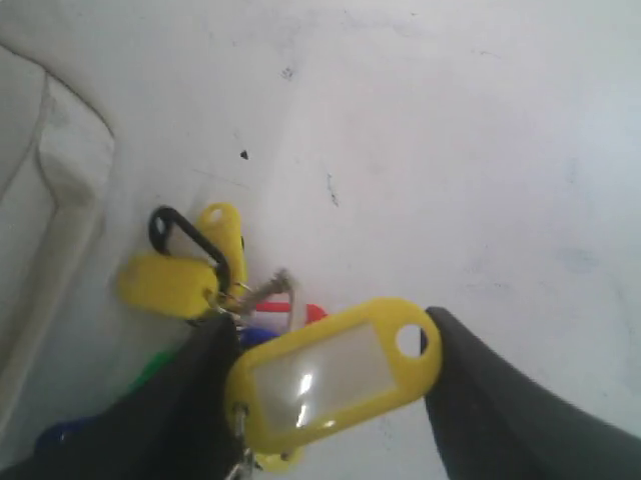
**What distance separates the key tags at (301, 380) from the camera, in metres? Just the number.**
0.096

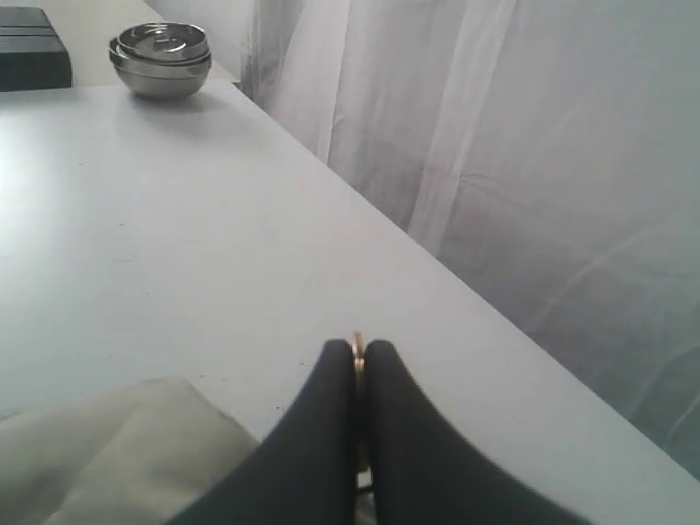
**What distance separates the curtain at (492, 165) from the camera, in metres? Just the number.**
0.623

